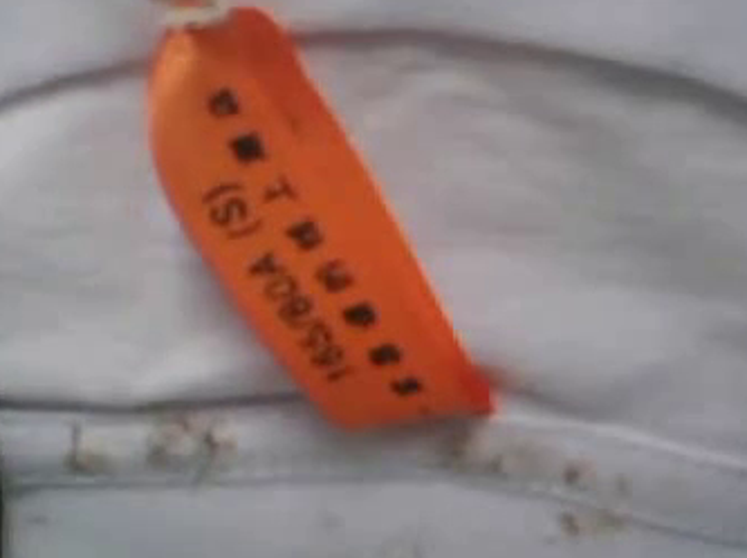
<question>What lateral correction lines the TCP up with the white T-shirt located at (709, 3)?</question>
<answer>2.5 centimetres to the right to line up with the white T-shirt located at (709, 3).</answer>
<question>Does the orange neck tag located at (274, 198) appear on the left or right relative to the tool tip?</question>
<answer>I'm going with left.</answer>
